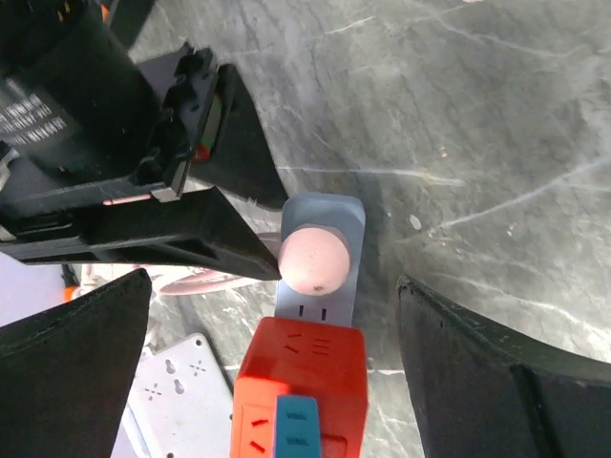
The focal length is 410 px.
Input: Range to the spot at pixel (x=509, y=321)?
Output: The depth is 19.9 cm.
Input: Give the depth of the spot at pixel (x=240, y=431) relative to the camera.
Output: About 18.9 cm from the camera.
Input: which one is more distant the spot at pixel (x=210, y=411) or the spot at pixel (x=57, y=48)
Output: I think the spot at pixel (x=210, y=411).
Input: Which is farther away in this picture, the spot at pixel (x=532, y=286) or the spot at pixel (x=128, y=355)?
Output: Farther: the spot at pixel (x=532, y=286)
